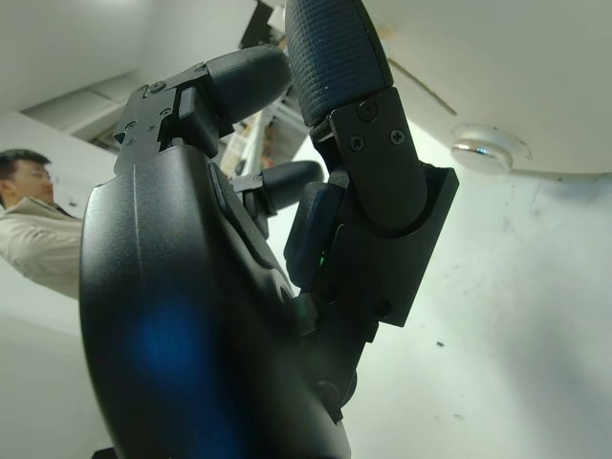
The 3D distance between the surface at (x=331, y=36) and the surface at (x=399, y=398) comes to 22.9 cm.
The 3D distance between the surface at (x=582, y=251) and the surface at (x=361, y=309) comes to 15.0 cm.
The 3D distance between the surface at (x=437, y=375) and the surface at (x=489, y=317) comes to 5.1 cm.
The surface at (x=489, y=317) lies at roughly 17.5 cm from the camera.
